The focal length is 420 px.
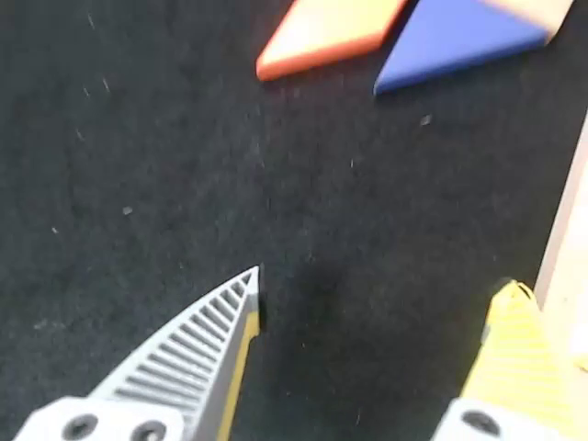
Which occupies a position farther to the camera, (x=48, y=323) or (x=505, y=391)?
(x=48, y=323)

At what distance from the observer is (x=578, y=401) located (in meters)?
0.081

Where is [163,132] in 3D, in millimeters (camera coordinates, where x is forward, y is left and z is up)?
(159, 46, 31)

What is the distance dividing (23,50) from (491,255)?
0.641ft

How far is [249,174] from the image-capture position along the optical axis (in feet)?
0.506

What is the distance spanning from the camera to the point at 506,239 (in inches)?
5.73

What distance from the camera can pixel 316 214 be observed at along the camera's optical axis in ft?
0.492

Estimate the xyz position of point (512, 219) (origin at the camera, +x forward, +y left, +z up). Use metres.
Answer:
(0.147, -0.080, -0.001)

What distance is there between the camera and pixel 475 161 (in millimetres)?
152

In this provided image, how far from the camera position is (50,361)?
0.143m

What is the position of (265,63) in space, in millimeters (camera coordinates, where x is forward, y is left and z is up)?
(157, 7, 57)

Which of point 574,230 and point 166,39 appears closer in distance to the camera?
point 574,230

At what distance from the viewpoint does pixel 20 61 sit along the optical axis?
0.168 metres

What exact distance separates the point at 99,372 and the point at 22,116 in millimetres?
102

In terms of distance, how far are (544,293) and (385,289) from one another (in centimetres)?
5.2

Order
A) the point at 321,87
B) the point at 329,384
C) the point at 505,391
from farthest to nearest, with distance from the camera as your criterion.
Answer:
the point at 321,87, the point at 329,384, the point at 505,391

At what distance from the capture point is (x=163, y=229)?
0.496ft

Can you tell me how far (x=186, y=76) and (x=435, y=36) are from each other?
3.75 inches

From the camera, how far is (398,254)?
14.6 centimetres

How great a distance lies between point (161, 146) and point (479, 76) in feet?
0.404

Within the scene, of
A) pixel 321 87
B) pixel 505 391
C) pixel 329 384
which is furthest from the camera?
pixel 321 87

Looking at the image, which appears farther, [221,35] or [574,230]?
[221,35]

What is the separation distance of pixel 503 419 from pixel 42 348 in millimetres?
141
